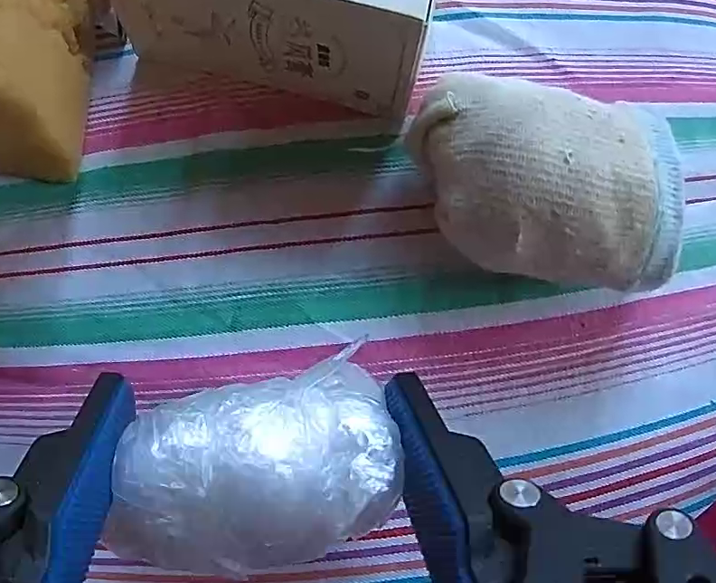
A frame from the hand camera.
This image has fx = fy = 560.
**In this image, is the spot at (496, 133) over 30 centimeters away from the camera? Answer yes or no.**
no

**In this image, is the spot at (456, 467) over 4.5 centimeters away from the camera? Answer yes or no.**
yes

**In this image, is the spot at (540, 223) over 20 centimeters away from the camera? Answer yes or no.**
no

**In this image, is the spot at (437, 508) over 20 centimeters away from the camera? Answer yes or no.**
no

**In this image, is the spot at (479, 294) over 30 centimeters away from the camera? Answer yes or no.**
no

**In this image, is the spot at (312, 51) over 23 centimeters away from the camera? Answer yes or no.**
no

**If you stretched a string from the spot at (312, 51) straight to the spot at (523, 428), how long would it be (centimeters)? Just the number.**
12.3

